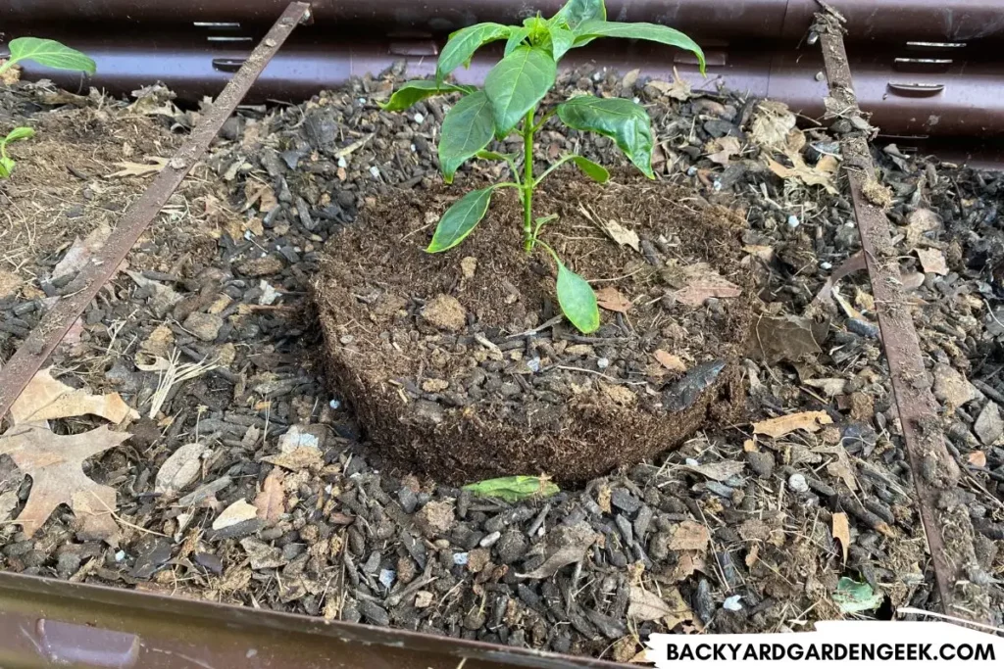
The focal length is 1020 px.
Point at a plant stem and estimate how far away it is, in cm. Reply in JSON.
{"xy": [528, 181], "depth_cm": 64.4}
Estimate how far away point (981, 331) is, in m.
0.724
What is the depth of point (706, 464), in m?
0.630
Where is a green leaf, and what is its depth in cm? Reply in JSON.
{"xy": [637, 33], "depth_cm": 58.2}
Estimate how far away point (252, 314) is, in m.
0.726
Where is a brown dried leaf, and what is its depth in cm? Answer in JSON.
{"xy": [65, 403], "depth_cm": 65.7}
